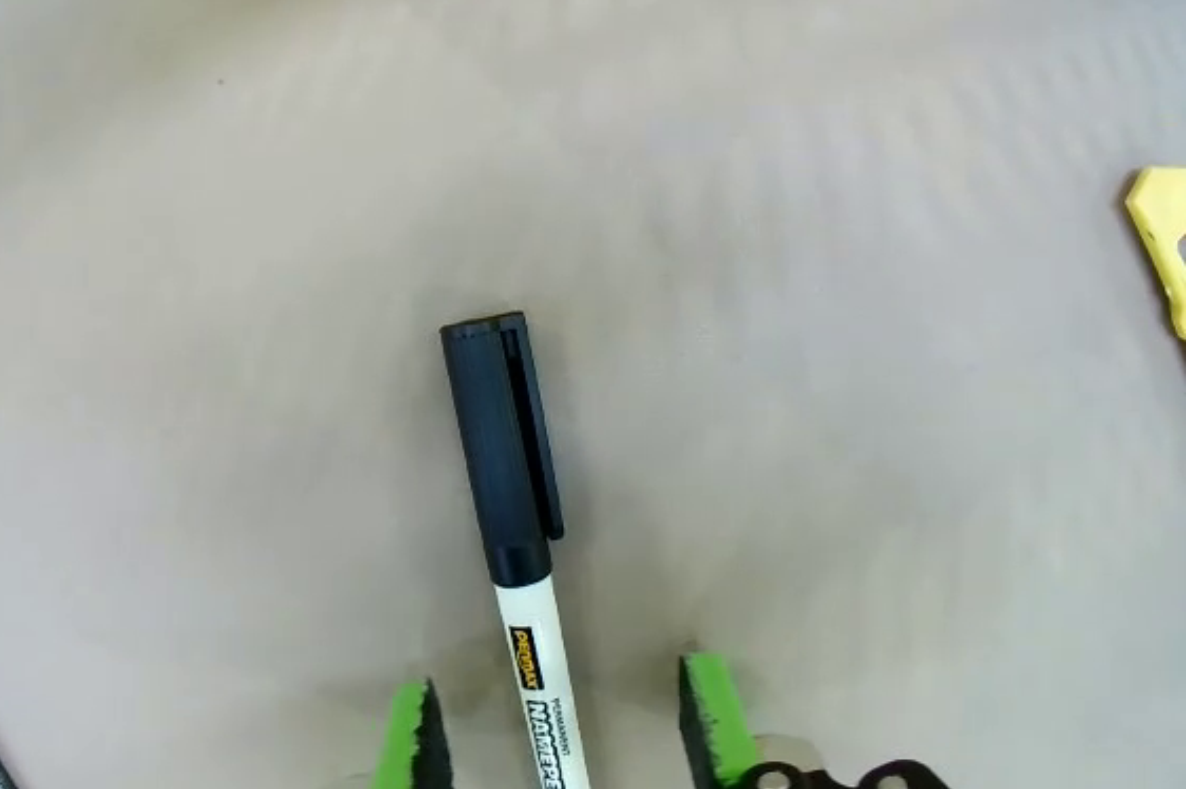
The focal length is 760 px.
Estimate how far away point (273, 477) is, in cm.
15.3
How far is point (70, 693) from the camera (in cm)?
17.2
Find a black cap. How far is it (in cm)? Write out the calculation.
Position in the image: (490, 363)
Endpoints: (481, 320), (531, 581)
Size in the image = √((531 - 481)² + (581 - 320)²) = 266 px
Real size ≈ 5.0 cm
Depth = focal length × real size / size in the image = 760 × 5.0 / 266 = 14.3 cm
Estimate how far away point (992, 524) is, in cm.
14.4
